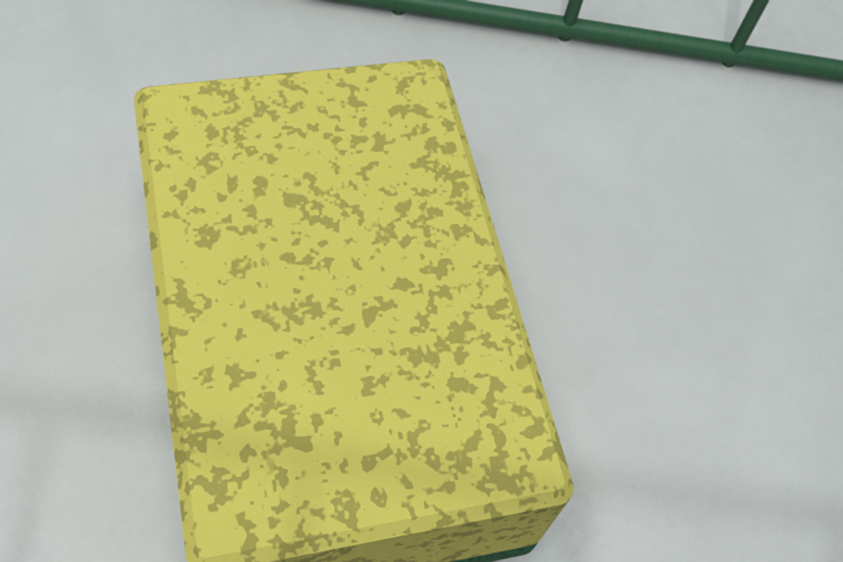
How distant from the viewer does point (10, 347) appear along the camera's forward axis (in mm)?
211

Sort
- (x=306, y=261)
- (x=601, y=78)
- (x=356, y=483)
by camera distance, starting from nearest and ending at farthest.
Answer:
1. (x=356, y=483)
2. (x=306, y=261)
3. (x=601, y=78)

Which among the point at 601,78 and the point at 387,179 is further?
the point at 601,78

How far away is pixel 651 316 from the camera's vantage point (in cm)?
23.2

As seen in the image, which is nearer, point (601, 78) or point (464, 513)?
point (464, 513)

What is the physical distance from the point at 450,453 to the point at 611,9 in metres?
0.158

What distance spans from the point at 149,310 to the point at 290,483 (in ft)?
0.227

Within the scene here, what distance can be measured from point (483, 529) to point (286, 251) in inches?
2.44

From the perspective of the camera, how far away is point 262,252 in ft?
0.620

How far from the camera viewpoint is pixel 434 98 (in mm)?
212

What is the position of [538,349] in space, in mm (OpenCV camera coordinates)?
(26, 15, 225)

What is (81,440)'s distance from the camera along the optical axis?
0.666 ft

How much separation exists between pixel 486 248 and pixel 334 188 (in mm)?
32

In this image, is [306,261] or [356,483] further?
[306,261]

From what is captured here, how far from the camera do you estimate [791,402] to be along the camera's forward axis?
0.737ft

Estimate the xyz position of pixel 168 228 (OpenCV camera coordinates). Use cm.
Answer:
(-4.7, -1.0, 18.9)

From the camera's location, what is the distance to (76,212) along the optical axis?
0.230 meters

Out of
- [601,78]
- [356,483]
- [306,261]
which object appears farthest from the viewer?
[601,78]

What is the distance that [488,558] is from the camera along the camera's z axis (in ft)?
0.643

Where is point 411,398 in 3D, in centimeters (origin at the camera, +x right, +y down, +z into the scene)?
(-0.2, 2.1, 17.7)

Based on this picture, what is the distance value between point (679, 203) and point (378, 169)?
0.086 m

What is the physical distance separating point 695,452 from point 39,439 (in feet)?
0.444

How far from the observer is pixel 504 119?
0.257 meters
